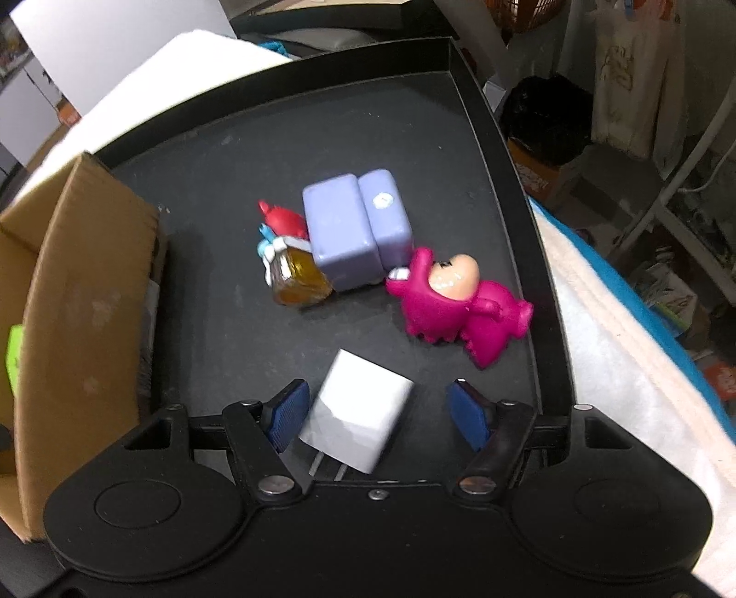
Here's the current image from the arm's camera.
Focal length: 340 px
- the tray located at (x=321, y=137) distance from lens (inches): 9.0
- the magenta figurine located at (x=453, y=303) camera range (inches): 5.7
- measured depth of the white plug charger located at (x=359, y=416) (inches): 5.8
- the lilac box located at (x=354, y=227) z distance from camera (inches): 5.9
- the small amber bottle toy located at (x=294, y=272) to the point at (x=468, y=396) depth separation (inches): 2.1
- proximity winner the point at (x=619, y=443) vs the point at (x=625, y=220): point at (x=619, y=443)
- camera range to the point at (x=549, y=345) (inches): 5.8
- farther target (the point at (x=293, y=136), the point at (x=238, y=435)): point at (x=293, y=136)
